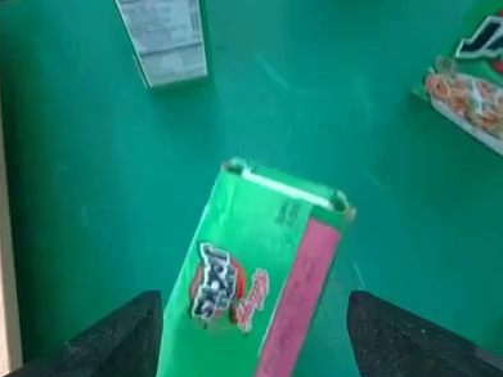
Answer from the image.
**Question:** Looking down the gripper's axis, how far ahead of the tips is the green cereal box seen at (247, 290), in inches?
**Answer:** 0.6 in

